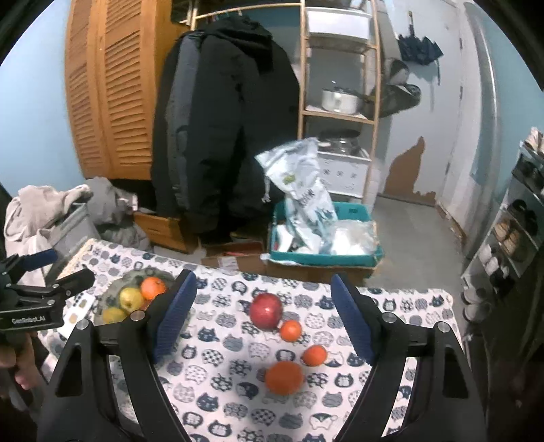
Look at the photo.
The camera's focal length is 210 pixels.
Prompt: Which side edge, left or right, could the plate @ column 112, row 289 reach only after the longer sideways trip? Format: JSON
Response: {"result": "right"}

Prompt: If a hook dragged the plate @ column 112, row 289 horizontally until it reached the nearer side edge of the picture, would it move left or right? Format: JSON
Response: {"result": "left"}

